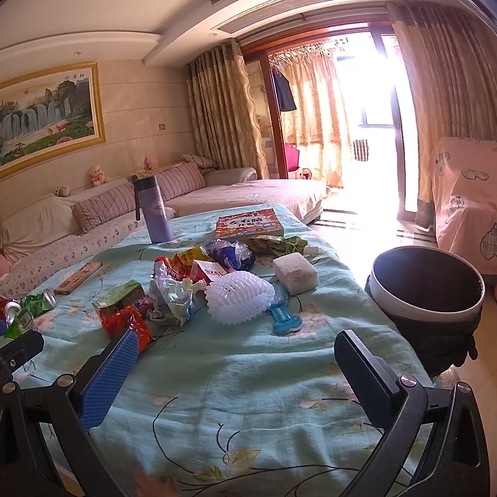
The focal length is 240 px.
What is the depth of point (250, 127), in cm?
232.5
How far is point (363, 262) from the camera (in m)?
1.356
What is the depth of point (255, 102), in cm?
242.1
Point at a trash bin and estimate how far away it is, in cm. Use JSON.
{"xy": [428, 290], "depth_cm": 32.9}
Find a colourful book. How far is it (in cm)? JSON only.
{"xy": [241, 226], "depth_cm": 57.3}
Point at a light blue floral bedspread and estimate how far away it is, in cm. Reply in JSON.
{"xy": [220, 410], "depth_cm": 18.6}
